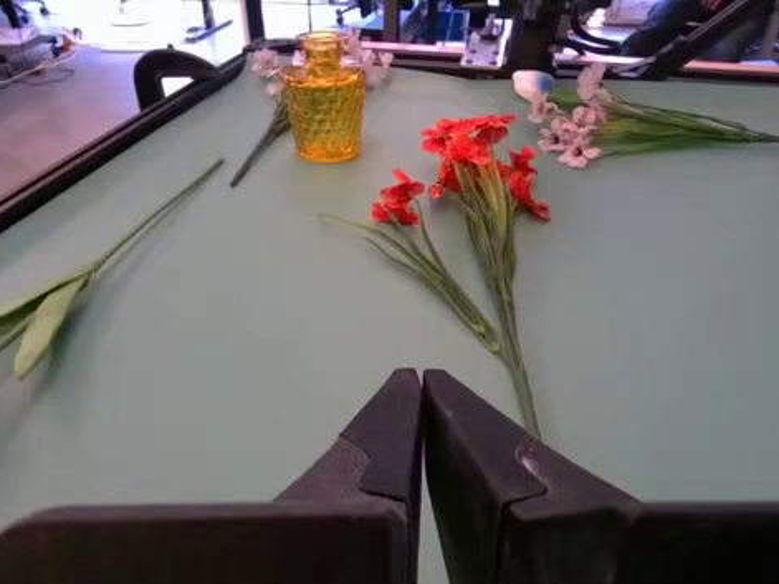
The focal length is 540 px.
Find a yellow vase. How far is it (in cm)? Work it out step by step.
Location: (323, 83)
Endpoints: (285, 96), (363, 96)
Size in the image = 363 - 285 = 78 px
Actual size ~ 6.8 cm
Depth = focal length * actual size / size in the image = 540 * 6.8 / 78 = 47.1 cm
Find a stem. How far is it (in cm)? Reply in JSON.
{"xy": [14, 333], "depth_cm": 29.8}
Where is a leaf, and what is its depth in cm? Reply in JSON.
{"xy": [52, 313], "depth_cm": 30.7}
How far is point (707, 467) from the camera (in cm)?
23.2
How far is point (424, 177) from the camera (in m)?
0.46
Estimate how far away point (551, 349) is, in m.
0.29
